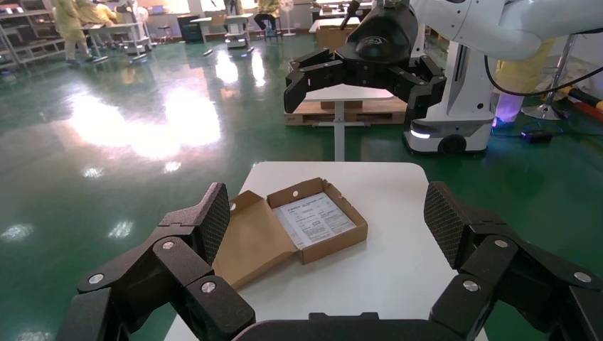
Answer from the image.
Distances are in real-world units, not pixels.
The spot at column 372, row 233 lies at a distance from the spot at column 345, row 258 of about 11.8 cm.
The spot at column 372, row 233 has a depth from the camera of 81.3 cm.
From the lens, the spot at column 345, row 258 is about 74.0 cm away.
